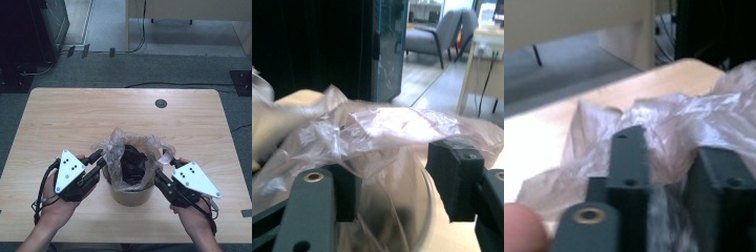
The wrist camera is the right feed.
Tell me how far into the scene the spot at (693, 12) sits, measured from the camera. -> approximately 1.506m
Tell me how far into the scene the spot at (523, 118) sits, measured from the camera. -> approximately 0.566m
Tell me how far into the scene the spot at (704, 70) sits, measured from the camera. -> approximately 0.690m
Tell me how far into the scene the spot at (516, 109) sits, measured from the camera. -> approximately 1.881m
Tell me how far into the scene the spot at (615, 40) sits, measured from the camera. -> approximately 2.390m
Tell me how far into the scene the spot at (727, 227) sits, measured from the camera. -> approximately 0.078m
